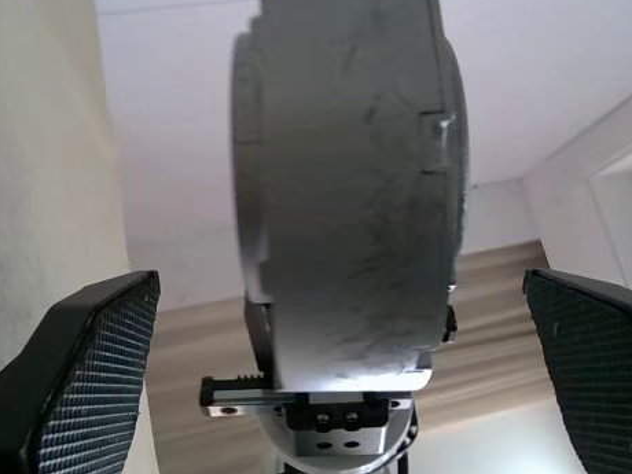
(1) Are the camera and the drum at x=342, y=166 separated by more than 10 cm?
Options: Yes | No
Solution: No
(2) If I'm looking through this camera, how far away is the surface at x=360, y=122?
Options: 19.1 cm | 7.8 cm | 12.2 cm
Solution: 7.8 cm
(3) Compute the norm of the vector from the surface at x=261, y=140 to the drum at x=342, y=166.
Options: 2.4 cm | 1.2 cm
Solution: 1.2 cm
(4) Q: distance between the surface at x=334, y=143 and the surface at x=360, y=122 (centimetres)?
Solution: 0.5 cm.
